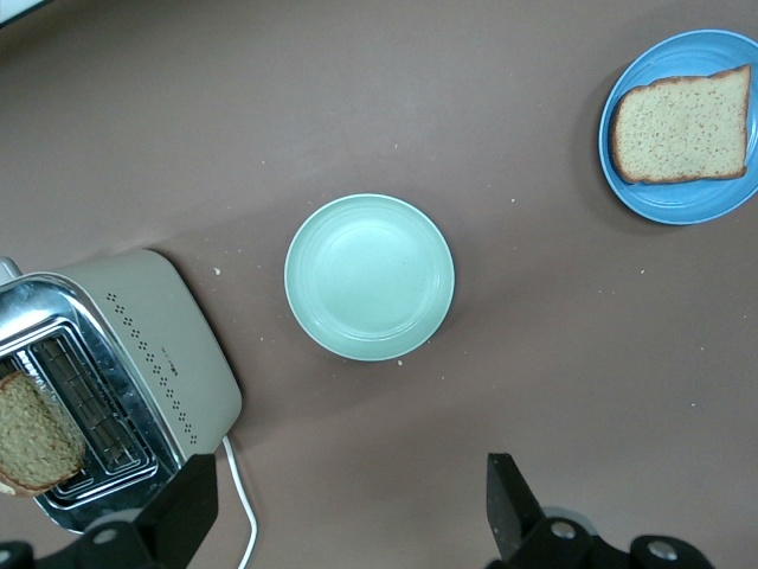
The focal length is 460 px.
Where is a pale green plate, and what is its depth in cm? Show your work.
Pixel: (370, 276)
Endpoints: (284, 277), (455, 277)
Apparent size = 455 - 284 = 171 px
True size ≈ 20.1 cm
Depth = focal length * true size / apparent size = 460 * 20.1 / 171 = 54.1 cm
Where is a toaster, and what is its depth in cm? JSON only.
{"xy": [141, 343], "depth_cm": 43.4}
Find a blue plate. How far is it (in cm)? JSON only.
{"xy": [710, 200], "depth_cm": 51.0}
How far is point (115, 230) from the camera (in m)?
0.560
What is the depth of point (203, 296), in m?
0.574
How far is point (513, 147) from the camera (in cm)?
52.0
